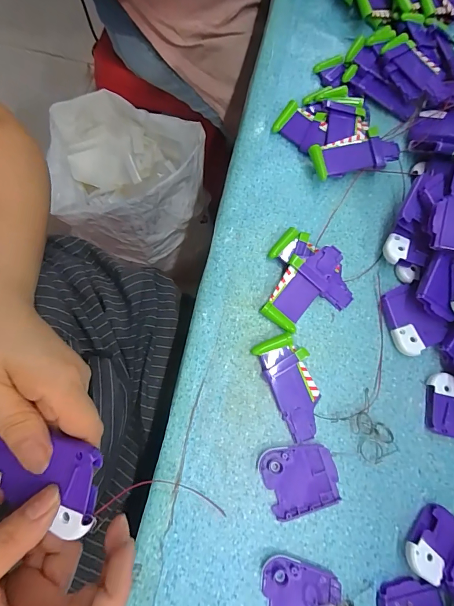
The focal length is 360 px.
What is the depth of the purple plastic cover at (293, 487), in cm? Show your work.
Endpoints: (265, 487), (334, 464)
Actual size: about 6.0 cm
Apparent size = sqrt((334 - 265)^2 + (487 - 464)^2) = 73 px
Distance = focal length * actual size / apparent size = 360 * 6.0 / 73 = 29.6 cm
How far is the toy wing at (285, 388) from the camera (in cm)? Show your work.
Endpoints: (266, 339), (313, 437)
Actual size: about 9.5 cm
Apparent size = sqrt((313 - 266)^2 + (437 - 339)^2) = 109 px
Distance = focal length * actual size / apparent size = 360 * 9.5 / 109 = 31.4 cm
